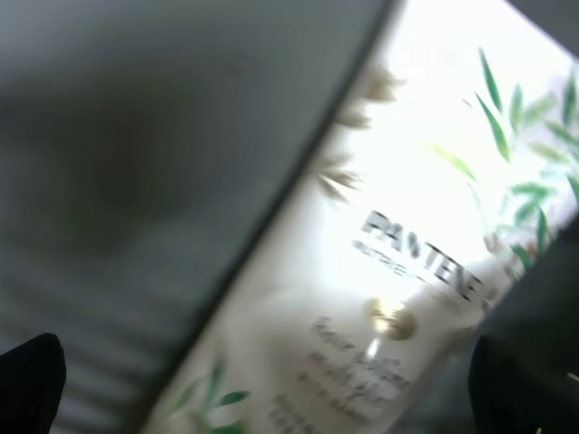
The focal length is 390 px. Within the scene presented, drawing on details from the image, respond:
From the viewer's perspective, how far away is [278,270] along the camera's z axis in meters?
0.101

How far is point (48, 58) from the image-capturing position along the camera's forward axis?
10.9cm

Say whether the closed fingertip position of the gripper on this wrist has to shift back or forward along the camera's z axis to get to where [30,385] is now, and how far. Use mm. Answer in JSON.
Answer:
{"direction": "back", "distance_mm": 18}

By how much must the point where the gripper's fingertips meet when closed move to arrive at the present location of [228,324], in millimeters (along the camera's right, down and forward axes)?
(-9, -4, 12)

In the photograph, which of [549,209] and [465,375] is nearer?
[549,209]

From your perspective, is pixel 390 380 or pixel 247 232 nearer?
pixel 390 380

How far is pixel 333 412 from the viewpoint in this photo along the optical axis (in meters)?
0.096

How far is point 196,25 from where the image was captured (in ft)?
0.356

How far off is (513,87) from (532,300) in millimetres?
63

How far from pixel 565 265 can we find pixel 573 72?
5.3cm

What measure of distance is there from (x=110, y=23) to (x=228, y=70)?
0.119 ft

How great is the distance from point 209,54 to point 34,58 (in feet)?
0.170

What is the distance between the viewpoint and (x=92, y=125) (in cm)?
11.3

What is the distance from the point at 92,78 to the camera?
11.1 centimetres

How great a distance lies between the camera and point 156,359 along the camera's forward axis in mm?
126

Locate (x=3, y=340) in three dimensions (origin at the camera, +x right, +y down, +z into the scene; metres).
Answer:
(-0.097, 0.042, 0.124)

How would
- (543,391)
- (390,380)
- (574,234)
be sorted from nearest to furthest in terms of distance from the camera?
1. (543,391)
2. (390,380)
3. (574,234)

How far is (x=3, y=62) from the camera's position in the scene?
0.355ft

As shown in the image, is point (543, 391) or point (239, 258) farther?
point (239, 258)

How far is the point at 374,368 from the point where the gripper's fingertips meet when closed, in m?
0.029

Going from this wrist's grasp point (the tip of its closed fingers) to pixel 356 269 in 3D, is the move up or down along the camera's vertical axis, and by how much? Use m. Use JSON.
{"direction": "up", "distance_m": 0.021}

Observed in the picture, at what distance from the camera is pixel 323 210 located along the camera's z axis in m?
0.098

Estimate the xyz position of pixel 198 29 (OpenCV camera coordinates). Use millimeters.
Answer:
(-26, -53, 109)

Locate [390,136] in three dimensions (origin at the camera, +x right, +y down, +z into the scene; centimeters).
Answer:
(2.4, -1.9, 9.7)

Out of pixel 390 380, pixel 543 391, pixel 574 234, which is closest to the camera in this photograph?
pixel 543 391

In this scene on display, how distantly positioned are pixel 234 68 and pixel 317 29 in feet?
0.083

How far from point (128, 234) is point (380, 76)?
85 mm
